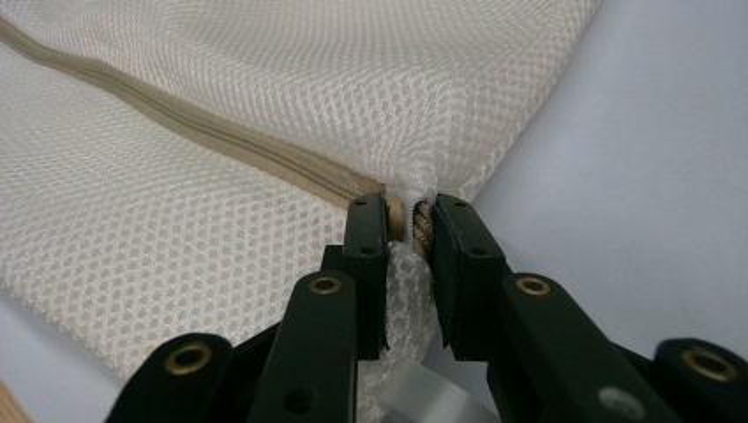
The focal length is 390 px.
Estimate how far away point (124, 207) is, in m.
0.13
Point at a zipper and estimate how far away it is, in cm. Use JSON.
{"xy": [290, 163], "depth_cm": 12.9}
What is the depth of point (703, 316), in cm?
10.3
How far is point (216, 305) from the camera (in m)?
0.10
